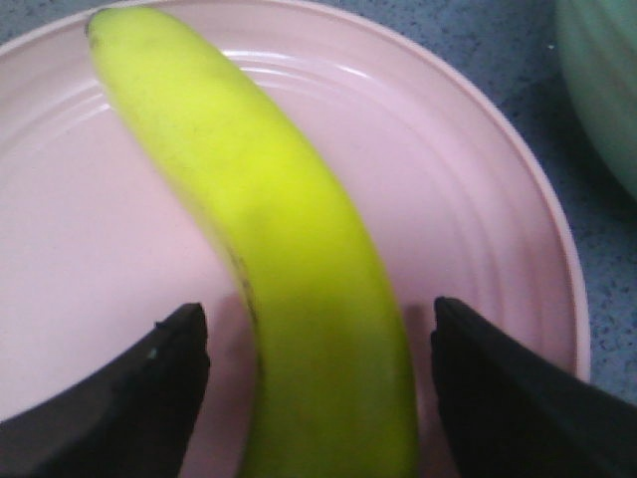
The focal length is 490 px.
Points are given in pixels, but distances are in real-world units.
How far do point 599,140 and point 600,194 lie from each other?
27mm

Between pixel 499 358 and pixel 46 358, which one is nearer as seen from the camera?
pixel 499 358

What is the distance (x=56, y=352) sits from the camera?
0.13m

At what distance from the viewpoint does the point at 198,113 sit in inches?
5.04

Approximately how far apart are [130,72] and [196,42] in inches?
0.79

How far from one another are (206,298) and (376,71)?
9.4 cm

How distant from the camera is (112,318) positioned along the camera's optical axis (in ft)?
0.45

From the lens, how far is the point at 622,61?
129mm

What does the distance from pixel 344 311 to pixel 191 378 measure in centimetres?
3.5

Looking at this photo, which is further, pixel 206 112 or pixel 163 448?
pixel 206 112

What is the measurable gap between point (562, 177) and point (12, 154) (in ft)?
0.60

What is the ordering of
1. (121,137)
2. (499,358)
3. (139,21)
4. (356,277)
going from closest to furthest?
(499,358) < (356,277) < (139,21) < (121,137)

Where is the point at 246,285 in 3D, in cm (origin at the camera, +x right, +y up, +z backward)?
(-1.7, -1.6, -11.7)

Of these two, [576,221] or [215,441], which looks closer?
[215,441]

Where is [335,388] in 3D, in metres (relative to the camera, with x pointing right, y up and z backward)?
(0.004, -0.036, -0.105)

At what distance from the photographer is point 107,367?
0.08m

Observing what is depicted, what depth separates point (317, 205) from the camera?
0.397 feet

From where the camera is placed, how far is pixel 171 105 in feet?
0.43

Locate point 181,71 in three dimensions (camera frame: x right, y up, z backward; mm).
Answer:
(-37, 40, -133)

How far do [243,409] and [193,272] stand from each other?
0.135 ft

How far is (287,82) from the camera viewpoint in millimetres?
171

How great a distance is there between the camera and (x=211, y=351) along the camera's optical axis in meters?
0.13

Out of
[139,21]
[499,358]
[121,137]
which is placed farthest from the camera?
[121,137]
